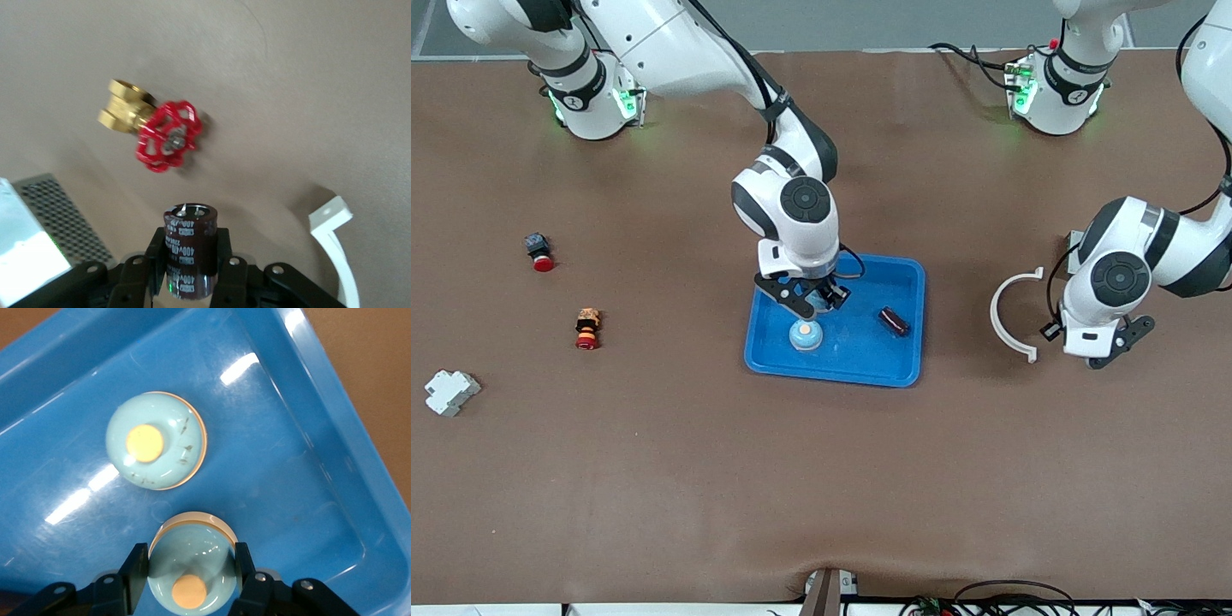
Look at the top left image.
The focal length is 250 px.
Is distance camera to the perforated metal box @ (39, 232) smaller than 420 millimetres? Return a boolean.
true
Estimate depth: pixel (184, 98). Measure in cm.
The depth is 18.5 centimetres.
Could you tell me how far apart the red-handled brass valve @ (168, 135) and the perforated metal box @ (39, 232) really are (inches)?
roughly 5.6 inches
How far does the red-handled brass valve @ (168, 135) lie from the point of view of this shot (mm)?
About 153 millimetres.
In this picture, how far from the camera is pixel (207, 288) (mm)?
About 138 millimetres.
